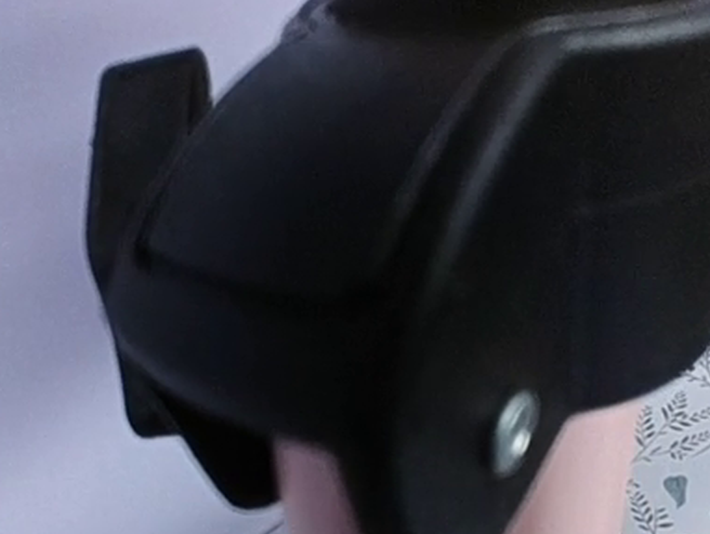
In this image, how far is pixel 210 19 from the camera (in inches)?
15.31

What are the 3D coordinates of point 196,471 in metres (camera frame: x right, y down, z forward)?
(-0.117, 0.147, 0.435)

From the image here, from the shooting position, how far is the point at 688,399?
1.542 feet

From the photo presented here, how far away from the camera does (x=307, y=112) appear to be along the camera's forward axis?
43 mm

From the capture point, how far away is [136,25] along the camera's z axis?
0.36 m

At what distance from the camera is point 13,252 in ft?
1.11

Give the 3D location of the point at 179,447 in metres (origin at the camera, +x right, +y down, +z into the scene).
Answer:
(-0.126, 0.126, 0.425)

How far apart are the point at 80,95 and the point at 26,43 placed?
0.153 feet

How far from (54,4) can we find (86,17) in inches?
0.85

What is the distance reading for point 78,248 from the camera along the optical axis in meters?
0.36

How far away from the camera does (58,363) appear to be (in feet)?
1.20

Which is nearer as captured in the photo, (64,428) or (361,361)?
(361,361)

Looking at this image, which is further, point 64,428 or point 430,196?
point 64,428

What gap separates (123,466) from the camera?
0.40 meters

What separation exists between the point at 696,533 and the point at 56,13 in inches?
20.38

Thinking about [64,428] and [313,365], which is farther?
[64,428]

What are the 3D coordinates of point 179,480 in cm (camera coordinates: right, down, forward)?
(-12.8, 15.2, 42.8)

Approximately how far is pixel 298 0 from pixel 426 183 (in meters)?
0.43

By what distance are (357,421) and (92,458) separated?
40.7 cm

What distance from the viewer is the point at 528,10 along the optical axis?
3.9 cm
